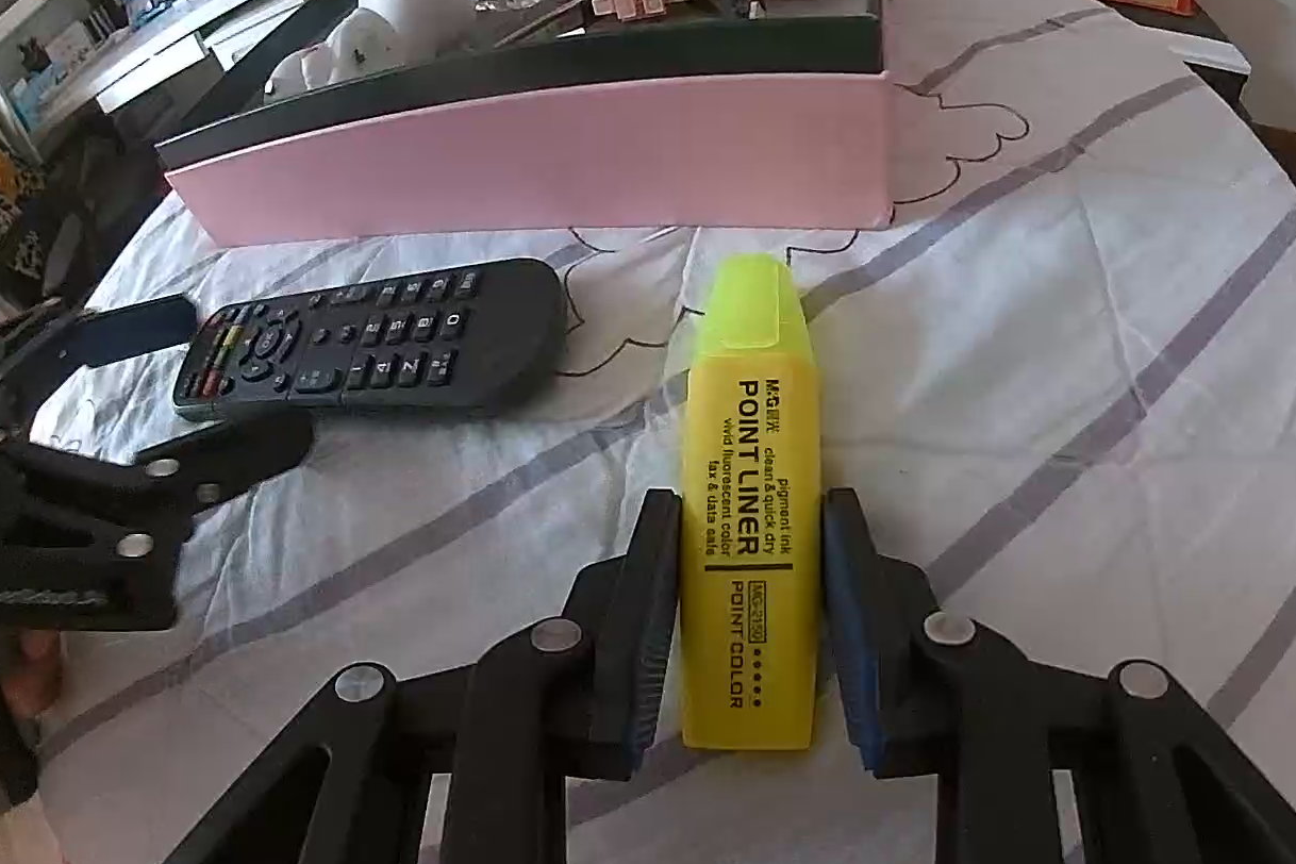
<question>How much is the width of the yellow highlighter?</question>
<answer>2 cm</answer>
